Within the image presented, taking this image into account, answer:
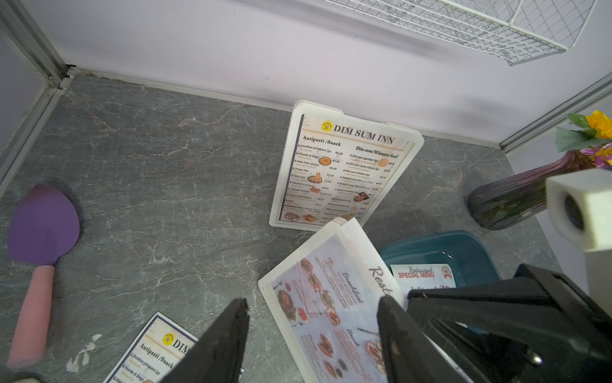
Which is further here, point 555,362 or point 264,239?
point 264,239

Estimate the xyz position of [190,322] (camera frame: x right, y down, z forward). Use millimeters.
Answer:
(-164, 174, 299)

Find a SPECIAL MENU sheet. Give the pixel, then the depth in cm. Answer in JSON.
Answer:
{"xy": [376, 261], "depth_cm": 16.2}

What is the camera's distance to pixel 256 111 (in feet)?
1.59

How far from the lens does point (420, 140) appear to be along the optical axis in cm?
26.6

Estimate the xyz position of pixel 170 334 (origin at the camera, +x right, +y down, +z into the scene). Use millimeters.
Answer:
(-186, 182, 288)

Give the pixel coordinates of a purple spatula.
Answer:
(40,238)

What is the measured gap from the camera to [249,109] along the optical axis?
48.0 cm

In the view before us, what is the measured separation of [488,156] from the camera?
656 millimetres

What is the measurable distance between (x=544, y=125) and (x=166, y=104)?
0.99 m

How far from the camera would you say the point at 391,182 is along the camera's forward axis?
1.033ft

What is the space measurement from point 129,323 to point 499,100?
88.5 cm

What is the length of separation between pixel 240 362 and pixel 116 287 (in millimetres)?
318

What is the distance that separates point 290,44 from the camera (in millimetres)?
417

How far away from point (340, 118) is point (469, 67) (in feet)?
1.47

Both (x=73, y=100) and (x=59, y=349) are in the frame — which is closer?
(x=59, y=349)

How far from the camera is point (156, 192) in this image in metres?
0.36

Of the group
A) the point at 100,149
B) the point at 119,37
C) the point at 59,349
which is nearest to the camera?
the point at 59,349

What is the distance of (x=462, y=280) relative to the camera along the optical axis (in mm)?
434
